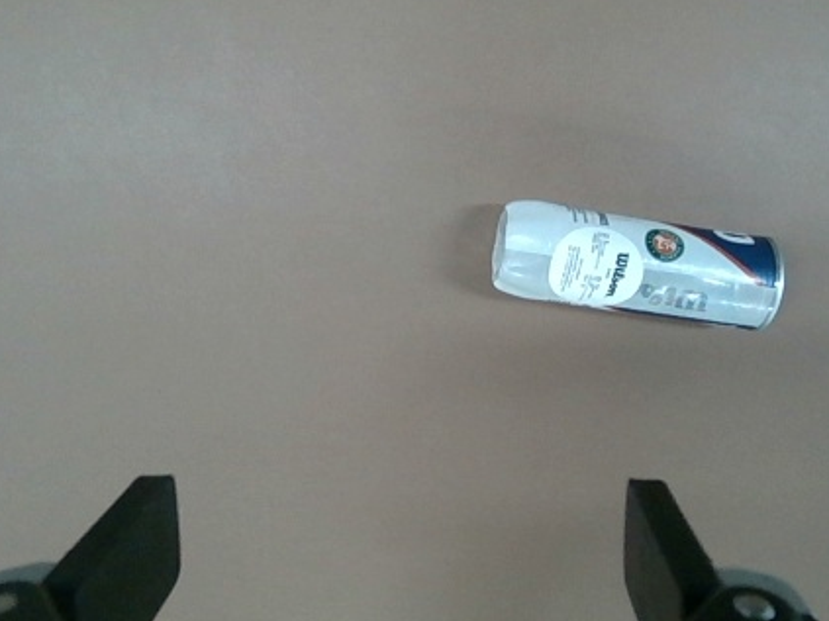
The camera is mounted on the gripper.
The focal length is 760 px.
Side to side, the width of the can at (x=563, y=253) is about 2.7 in.
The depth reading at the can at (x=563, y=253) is 21.6 in.
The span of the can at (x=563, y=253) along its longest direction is 8.6 in.
